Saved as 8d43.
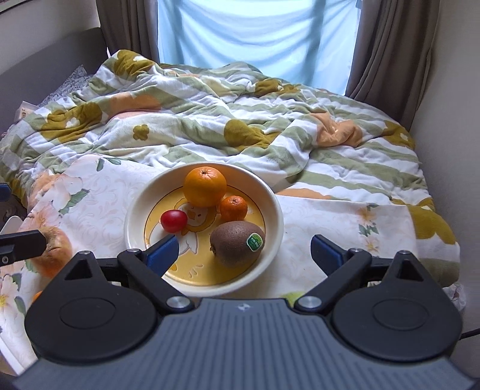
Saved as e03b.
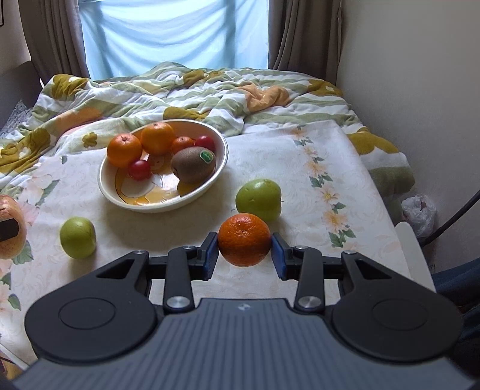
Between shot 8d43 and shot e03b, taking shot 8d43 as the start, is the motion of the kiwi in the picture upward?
yes
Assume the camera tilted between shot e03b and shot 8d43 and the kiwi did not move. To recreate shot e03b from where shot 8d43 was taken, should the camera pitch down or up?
down
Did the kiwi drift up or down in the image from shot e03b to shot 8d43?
down
